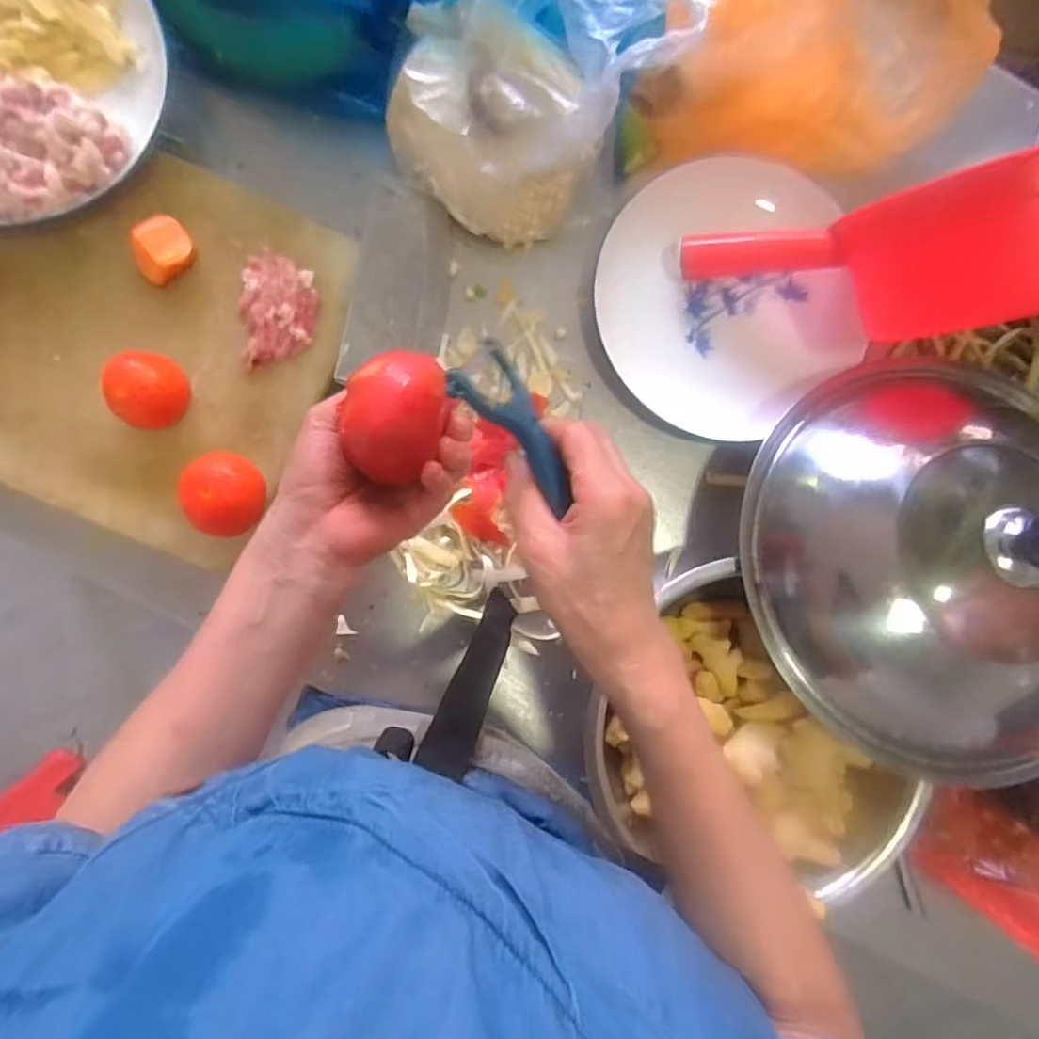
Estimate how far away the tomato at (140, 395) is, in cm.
48.1
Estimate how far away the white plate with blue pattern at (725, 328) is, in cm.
54.2
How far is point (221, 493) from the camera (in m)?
0.457
